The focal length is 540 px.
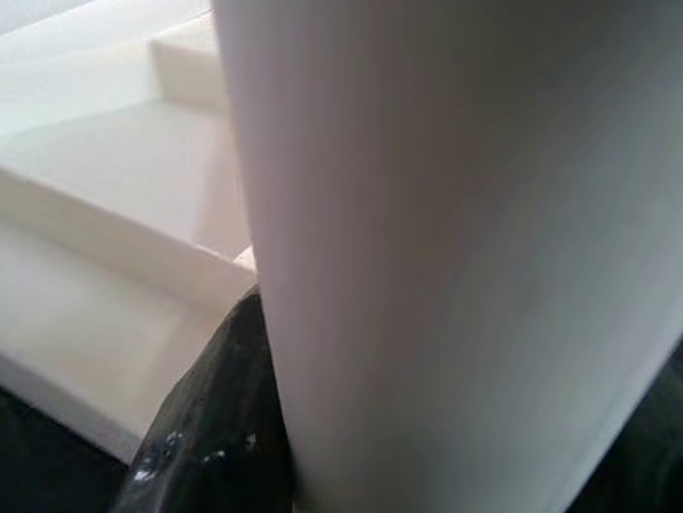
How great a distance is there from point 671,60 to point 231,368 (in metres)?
0.053

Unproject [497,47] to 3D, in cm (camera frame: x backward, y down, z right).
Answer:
(-4.1, -1.7, 1.2)

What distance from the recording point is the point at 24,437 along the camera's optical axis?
0.148 m

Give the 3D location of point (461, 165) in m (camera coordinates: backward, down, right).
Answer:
(-0.046, -0.008, 0.010)

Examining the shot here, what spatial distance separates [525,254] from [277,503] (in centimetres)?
4.0

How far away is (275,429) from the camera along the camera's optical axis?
0.208 feet

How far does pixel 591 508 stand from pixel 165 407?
2.01 inches

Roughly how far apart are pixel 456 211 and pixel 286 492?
0.133 ft

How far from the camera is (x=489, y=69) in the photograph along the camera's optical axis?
4.2 centimetres

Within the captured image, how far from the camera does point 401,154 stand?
47mm

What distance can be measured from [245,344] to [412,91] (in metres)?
0.037

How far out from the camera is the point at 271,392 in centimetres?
6.3

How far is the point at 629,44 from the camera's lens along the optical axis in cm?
4.0

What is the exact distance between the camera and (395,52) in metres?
0.043

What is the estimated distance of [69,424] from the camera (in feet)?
0.487

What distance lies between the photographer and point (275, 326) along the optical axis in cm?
6.1

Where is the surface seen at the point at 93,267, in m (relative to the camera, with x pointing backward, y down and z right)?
(-0.173, 0.003, -0.078)

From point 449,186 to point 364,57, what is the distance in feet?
0.043
